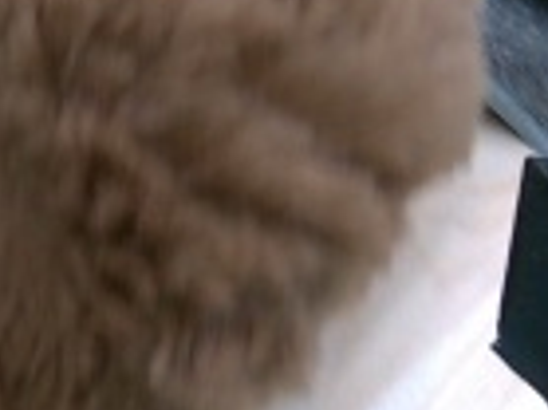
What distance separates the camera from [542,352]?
0.098 metres

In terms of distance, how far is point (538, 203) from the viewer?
0.097 meters

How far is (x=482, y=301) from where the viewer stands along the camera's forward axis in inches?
10.21

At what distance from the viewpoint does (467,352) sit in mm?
249
